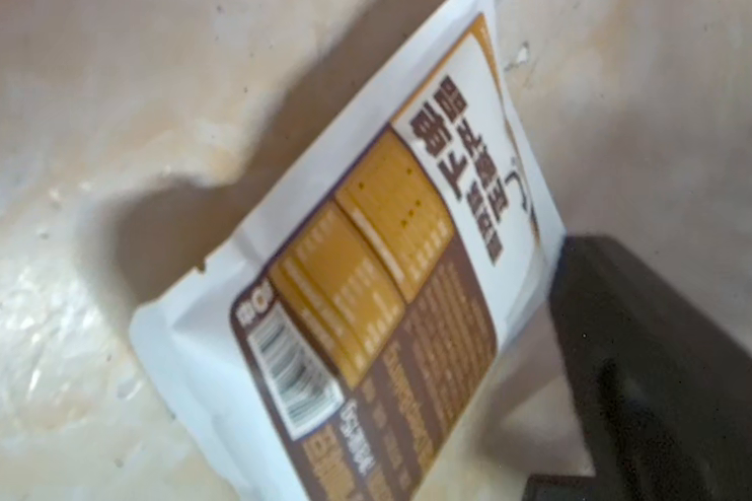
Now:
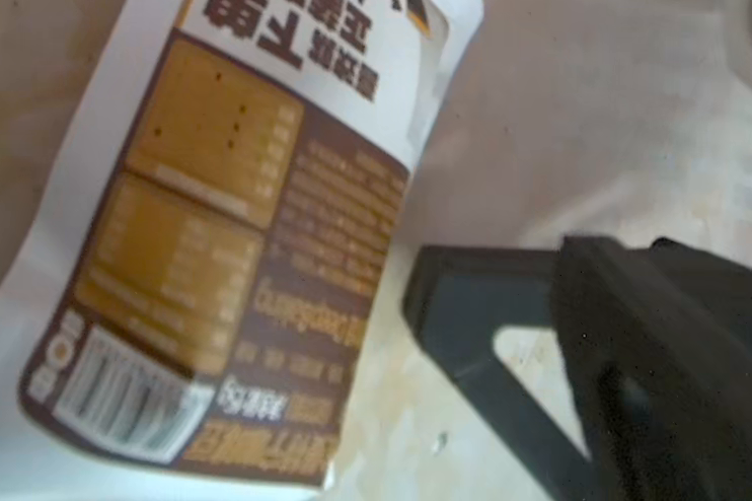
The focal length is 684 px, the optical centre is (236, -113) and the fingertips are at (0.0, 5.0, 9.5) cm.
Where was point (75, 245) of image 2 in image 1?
[281, 237]
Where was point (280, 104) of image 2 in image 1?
[440, 217]
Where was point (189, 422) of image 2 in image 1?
[321, 412]
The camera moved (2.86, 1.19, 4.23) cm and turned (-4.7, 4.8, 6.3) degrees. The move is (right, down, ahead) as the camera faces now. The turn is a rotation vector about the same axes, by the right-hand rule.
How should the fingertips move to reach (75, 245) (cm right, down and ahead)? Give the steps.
Same point in image 1: (281, 237)
Lens distortion: small
Corrected for the turn = (281, 237) rotated by (4.7, -4.8, -6.3) degrees = (257, 164)
Disparity in x = 257 - 75 = 182 px
Pixels from centre = 257 - 236 = 21 px
Depth = (focal length * move right - pixels from centre * move ahead) / disparity = (684 * 2.86 - 21 * 4.23) / 182 = (1956.24 - 88.83) / 182 = 1867.41 / 182 = 10.3 cm
Right of the camera ≈ -2.4 cm
Down from the camera ≈ 5.1 cm
Offset = (right, down, depth) - fingertips = (-2.4, 5.1, 10.3) - (0.0, 5.0, 9.5) = (-2.4, 0.1, 0.8) cm
Would closing now pinch that exact spot? maybe
